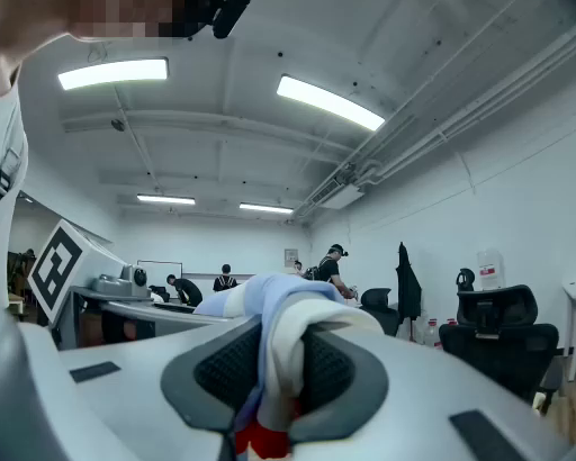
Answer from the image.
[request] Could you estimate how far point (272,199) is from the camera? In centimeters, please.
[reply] 377.0 centimeters
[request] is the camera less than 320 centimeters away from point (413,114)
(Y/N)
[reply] Y
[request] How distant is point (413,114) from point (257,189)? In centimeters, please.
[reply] 312.3 centimeters
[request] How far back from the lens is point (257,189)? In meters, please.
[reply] 3.643 meters
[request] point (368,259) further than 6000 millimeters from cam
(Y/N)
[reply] N
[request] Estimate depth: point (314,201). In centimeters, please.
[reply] 348.2 centimeters
